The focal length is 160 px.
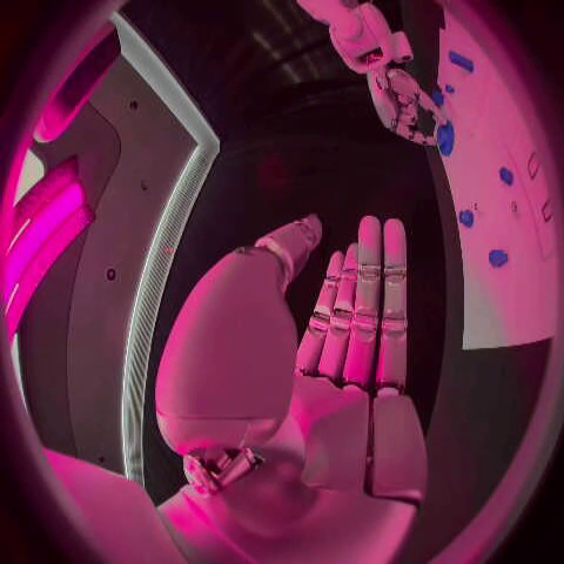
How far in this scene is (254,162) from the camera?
1.006m

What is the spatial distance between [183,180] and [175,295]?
888 mm

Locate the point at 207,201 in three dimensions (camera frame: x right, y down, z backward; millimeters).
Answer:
(-642, -533, -1169)

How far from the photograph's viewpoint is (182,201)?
1.227 m

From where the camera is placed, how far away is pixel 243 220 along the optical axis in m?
0.893

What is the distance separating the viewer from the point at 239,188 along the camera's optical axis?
1.002 m

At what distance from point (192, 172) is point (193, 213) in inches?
15.13

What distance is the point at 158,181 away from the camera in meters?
1.079

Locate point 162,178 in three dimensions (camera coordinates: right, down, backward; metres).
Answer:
(-1.144, -0.778, -1.110)

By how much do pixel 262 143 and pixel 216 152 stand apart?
0.732 metres

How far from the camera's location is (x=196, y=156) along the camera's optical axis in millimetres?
1289

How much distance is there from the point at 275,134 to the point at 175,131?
3.714ft

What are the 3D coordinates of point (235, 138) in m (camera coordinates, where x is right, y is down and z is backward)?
(-0.484, -1.129, -1.282)

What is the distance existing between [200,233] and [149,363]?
3.445 ft

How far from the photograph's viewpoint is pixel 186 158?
49.88 inches

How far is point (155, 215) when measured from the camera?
1.096 meters

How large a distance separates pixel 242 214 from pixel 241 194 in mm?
153

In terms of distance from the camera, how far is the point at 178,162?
120.8 centimetres
